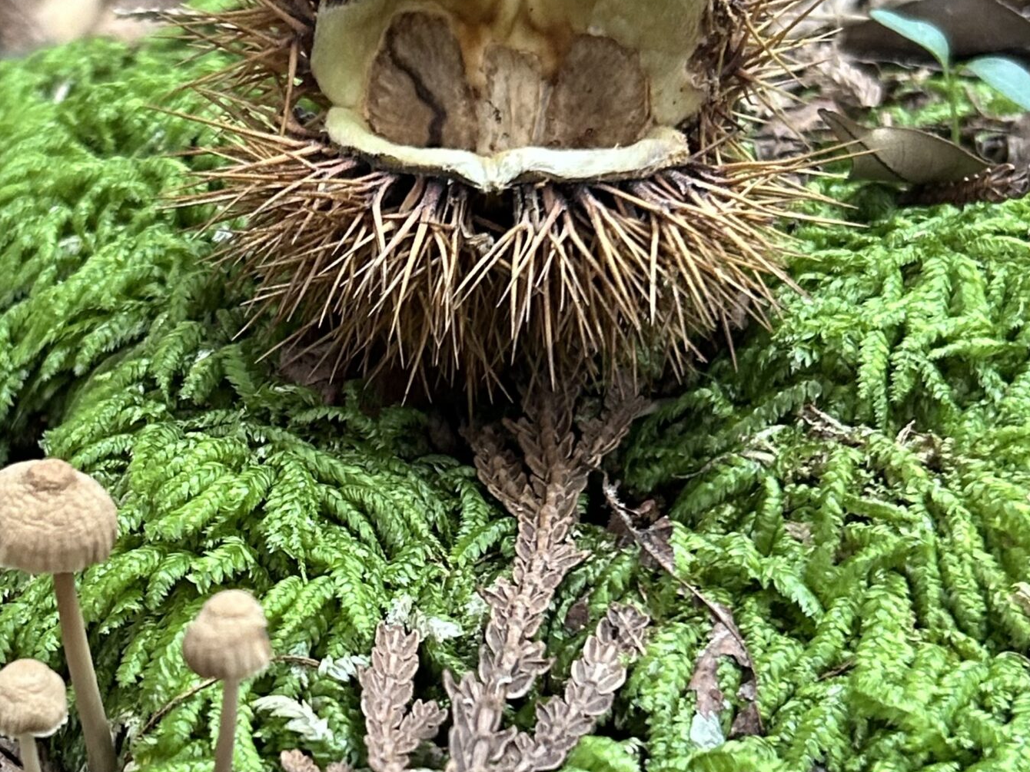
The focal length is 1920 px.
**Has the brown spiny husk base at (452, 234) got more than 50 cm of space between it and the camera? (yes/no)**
No

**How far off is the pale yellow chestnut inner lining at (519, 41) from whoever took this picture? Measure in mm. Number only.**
254

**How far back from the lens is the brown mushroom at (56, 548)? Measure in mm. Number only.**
192

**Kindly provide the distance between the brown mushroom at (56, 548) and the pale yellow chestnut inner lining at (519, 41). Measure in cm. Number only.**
10.3

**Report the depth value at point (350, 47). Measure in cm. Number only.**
24.1

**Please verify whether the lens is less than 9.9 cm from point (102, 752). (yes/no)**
No

